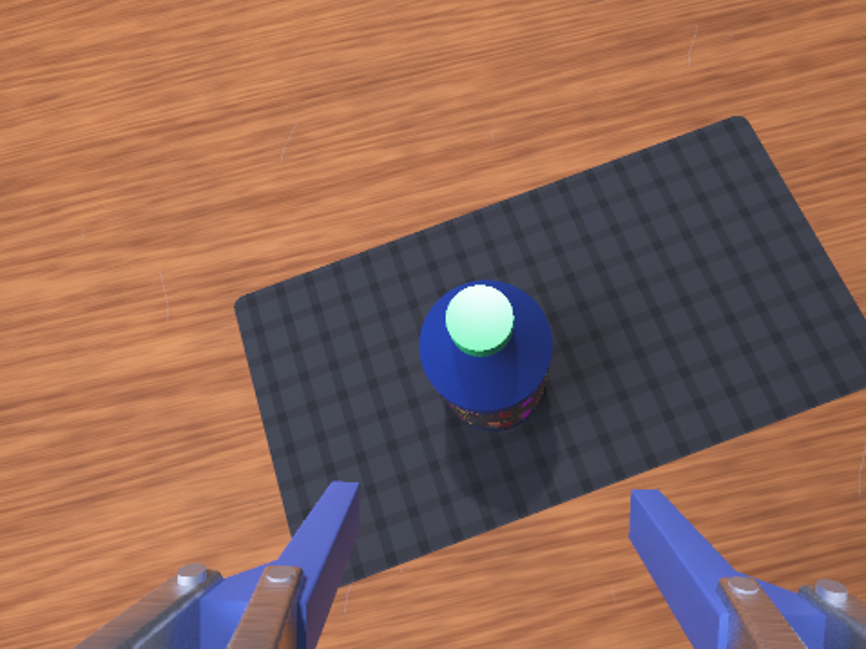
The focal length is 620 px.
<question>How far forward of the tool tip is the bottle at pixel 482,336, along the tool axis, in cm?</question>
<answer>11.9 centimetres from the fingertips.</answer>
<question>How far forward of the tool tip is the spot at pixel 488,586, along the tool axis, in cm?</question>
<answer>23.0 centimetres from the fingertips.</answer>
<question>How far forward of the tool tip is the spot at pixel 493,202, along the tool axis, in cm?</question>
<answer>32.8 centimetres from the fingertips.</answer>
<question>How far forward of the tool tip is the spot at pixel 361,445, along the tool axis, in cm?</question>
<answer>26.9 centimetres from the fingertips.</answer>
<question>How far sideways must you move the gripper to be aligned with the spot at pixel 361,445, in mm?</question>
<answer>It's 78 millimetres left.</answer>
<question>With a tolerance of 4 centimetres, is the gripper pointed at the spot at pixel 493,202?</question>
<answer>nope</answer>
